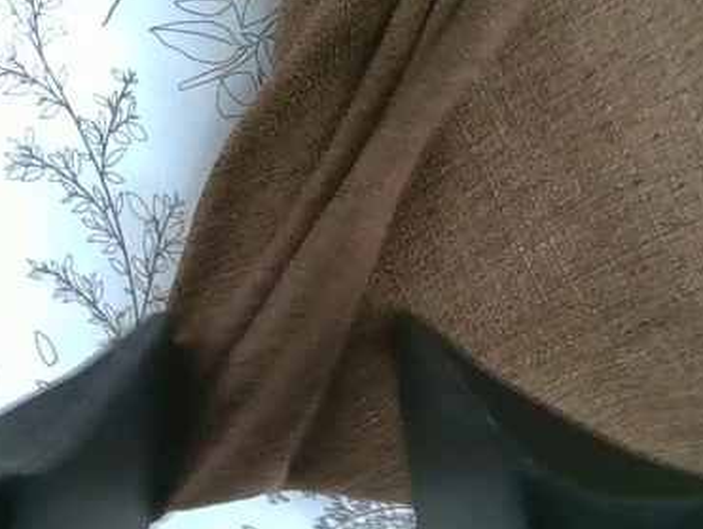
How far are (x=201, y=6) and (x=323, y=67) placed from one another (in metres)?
0.03

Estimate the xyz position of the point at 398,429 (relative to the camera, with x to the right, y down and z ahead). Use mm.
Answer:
(10, 35, 161)

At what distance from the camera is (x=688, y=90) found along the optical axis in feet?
0.47

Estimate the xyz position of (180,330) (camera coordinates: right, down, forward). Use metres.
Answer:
(-0.036, 0.014, 0.157)

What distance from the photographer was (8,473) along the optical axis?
0.229 feet

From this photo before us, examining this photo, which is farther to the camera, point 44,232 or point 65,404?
point 44,232

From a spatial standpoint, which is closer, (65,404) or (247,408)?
(65,404)

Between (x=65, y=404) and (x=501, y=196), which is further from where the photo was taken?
(x=501, y=196)

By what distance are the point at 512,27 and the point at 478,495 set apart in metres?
0.09

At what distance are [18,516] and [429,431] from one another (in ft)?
0.20

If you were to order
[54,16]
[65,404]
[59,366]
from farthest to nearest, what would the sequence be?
[59,366] → [54,16] → [65,404]

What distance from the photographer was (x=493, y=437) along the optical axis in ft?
0.29

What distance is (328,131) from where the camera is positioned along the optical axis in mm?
141

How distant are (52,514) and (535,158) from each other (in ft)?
0.36

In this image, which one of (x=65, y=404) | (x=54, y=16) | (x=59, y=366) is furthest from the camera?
(x=59, y=366)

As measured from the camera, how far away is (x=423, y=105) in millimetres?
139

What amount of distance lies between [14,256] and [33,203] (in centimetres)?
1.3

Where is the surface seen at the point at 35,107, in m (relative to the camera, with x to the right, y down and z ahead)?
(-0.066, -0.033, 0.149)

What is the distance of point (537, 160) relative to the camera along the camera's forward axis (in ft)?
0.48

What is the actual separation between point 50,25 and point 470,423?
0.373ft

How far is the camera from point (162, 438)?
128mm

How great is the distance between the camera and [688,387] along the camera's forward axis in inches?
6.29

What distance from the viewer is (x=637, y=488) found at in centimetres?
6.9
